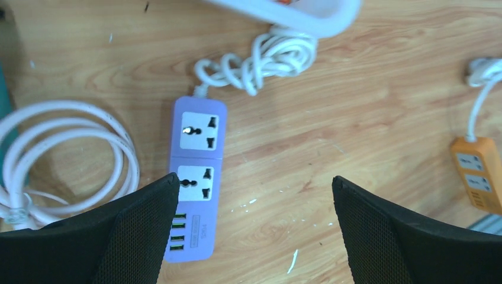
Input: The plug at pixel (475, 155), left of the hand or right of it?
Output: I'd say right.
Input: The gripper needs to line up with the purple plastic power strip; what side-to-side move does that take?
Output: Just about 6.1cm to the left.
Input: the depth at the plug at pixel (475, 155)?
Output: About 40.5cm from the camera.
